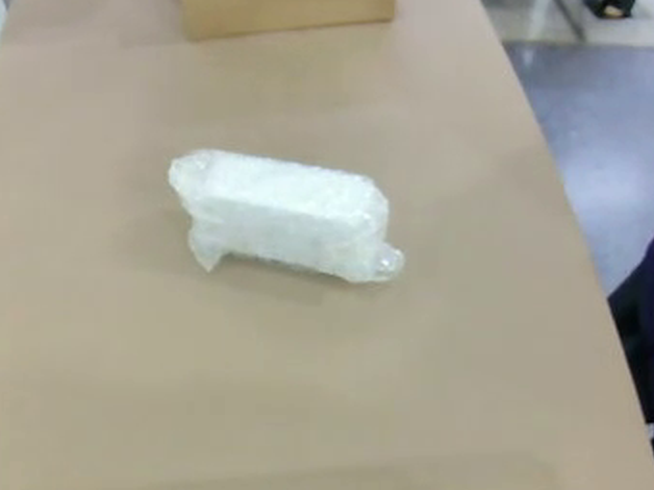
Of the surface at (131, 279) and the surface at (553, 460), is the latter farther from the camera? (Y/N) N
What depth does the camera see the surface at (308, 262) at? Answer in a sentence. The distance between the lens and the surface at (308, 262) is 57.4 cm.
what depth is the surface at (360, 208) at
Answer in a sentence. Seen from the camera, the surface at (360, 208) lies at a depth of 53.3 cm.
